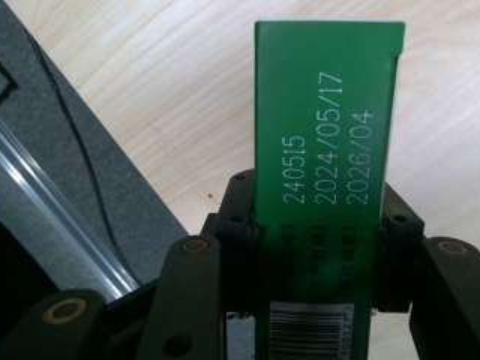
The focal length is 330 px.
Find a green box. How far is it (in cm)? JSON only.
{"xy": [326, 60], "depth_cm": 6.8}
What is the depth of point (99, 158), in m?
0.918
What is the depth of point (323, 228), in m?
0.077
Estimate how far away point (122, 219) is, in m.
0.968
